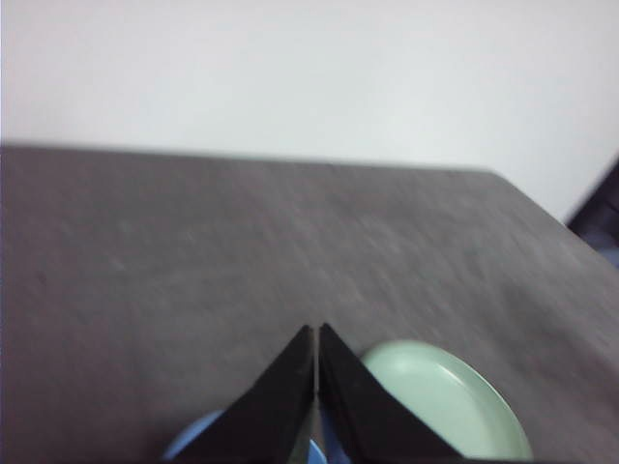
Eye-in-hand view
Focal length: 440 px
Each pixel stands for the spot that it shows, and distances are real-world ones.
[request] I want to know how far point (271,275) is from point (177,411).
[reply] 223 millimeters
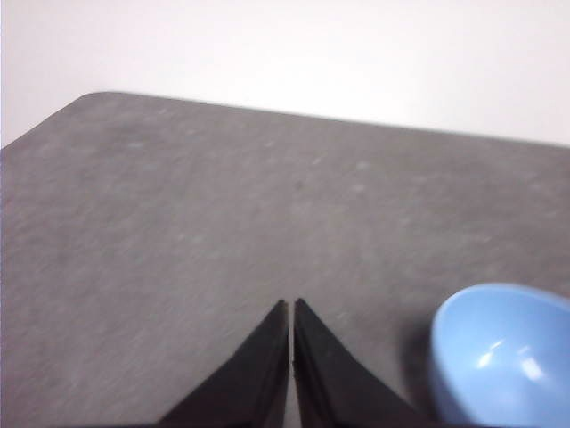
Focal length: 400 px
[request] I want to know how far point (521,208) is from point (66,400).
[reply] 525 millimeters
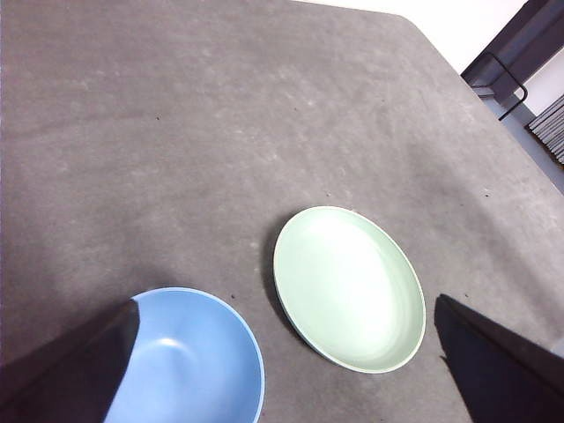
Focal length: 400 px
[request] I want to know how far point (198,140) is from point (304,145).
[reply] 162 millimeters
